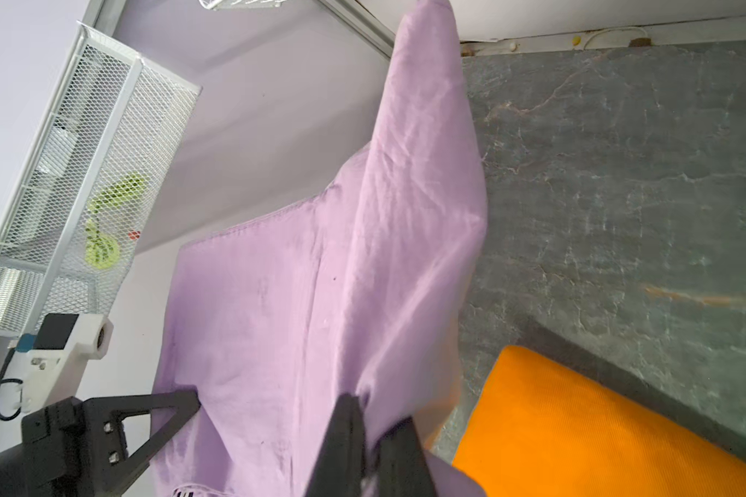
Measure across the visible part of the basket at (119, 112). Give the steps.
Actual size ≈ 14.7 cm
Edges: (22, 177), (143, 227)
Apparent size = √((143 - 22)² + (227 - 177)²) = 131 px
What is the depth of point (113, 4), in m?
0.416
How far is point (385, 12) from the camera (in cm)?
54.0
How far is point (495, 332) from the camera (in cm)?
35.2
